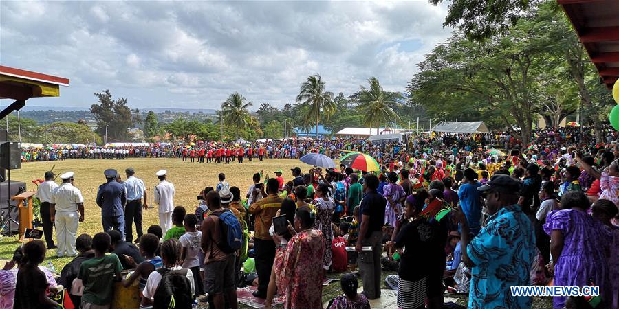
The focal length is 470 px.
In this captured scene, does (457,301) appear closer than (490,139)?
Yes

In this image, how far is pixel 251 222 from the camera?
973 cm

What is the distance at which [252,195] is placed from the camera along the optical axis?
867 cm

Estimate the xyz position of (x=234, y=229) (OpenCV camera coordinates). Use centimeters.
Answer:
(-77, 77, 476)

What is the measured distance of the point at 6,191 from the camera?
10.7 meters

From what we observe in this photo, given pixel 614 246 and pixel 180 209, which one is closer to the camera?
pixel 614 246

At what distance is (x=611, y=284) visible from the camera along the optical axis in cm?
384

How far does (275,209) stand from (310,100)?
5227cm

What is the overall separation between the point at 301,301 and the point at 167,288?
117cm

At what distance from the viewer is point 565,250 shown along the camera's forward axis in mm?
3803

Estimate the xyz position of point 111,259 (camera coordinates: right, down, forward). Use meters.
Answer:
(-1.74, 0.93, 4.12)

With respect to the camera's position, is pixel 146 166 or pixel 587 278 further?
pixel 146 166

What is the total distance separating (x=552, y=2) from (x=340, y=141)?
41.0m

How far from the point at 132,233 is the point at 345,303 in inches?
270

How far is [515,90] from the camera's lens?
81.9 feet

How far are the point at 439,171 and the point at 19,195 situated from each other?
32.5 feet

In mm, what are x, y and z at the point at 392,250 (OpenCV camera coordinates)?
(1220, 1423, 6898)

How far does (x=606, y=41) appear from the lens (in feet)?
21.0

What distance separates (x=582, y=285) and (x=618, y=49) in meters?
5.46

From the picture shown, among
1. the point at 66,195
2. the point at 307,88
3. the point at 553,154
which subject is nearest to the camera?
the point at 66,195

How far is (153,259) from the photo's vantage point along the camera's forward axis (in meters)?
4.46

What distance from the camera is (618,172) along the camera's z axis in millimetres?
5594

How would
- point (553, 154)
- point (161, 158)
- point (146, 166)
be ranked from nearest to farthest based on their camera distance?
point (553, 154) < point (146, 166) < point (161, 158)
